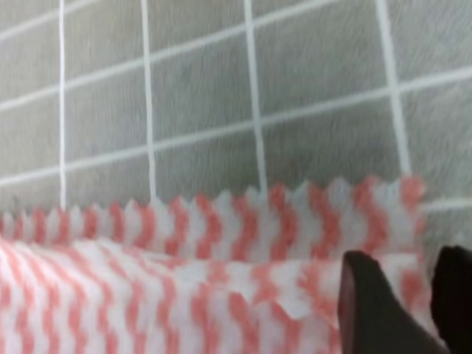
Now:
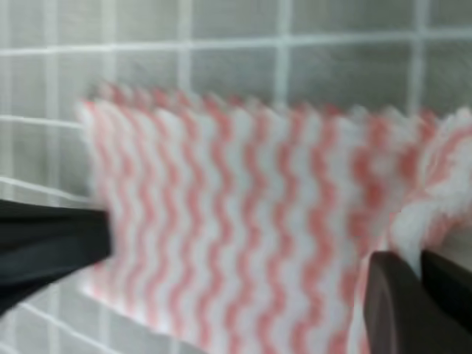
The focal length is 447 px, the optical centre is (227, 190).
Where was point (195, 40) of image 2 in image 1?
[71, 162]
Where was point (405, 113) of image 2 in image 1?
[259, 185]
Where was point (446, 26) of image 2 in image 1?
[275, 113]
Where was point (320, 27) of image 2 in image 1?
[179, 131]
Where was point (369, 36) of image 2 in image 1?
[219, 131]
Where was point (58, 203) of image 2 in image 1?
out of view
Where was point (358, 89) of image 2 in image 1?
[219, 175]
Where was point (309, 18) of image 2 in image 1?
[169, 126]
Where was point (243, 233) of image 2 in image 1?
[133, 337]
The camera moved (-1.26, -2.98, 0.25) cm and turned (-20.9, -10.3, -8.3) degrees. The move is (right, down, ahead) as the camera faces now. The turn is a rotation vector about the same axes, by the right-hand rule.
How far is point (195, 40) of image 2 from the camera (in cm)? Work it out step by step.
In image 1: (71, 162)
Lens distortion: small
With the camera's turn undone = (71, 162) rotated by (20.9, 10.3, 8.3) degrees = (164, -27)
Shift in y = -27 - 40 = -67 px
Pixels from centre = -27 - 190 = -217 px
Depth = (focal length * move down - pixels from centre * move ahead) / shift = (447 * (-2.98) - (-217) * 0.25) / (-67) = (-1332.06 - (-54.25)) / (-67) = -1277.81 / (-67) = 19.1 cm
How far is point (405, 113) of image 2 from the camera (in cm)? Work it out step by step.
In image 1: (259, 185)
Lens distortion: small
With the camera's turn undone = (259, 185) rotated by (20.9, 10.3, 8.3) degrees = (361, 22)
Shift in y = 22 - 113 = -91 px
Pixels from centre = 22 - 190 = -168 px
Depth = (focal length * move down - pixels from centre * move ahead) / shift = (447 * (-2.98) - (-168) * 0.25) / (-91) = (-1332.06 - (-42)) / (-91) = -1290.06 / (-91) = 14.2 cm
